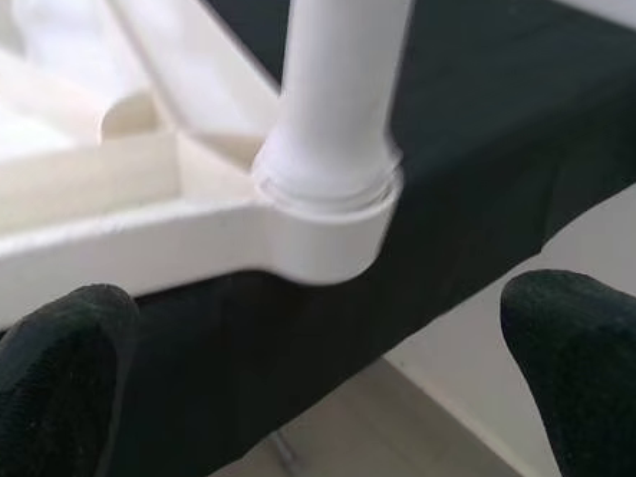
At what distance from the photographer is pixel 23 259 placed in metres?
0.194

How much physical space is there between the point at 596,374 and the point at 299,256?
16.1 centimetres

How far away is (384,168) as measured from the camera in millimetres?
232

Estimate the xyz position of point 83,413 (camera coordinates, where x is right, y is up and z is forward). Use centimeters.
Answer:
(-3.0, -2.3, 7.5)

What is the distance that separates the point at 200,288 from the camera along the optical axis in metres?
0.241

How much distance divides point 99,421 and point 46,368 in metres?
0.015

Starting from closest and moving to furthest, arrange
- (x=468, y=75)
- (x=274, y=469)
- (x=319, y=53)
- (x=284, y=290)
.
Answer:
(x=319, y=53) → (x=284, y=290) → (x=468, y=75) → (x=274, y=469)

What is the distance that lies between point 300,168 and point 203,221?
0.042 metres

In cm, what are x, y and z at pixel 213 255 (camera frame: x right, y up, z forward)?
(-4.2, -0.7, 23.2)

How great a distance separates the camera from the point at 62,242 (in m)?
0.197

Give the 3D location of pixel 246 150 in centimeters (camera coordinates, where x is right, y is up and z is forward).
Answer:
(-3.1, 3.8, 25.4)

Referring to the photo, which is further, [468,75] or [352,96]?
[468,75]

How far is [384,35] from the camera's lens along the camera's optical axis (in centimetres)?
19.2

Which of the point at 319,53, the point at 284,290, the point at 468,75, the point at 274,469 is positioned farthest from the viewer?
the point at 274,469

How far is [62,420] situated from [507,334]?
7.2cm

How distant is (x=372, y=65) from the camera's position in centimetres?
19.8

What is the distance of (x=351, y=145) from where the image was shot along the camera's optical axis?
0.216 m

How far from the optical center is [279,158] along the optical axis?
0.727ft

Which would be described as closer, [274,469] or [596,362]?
[596,362]

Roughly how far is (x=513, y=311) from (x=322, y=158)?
125 mm

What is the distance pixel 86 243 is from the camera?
202 mm

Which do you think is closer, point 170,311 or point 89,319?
point 89,319
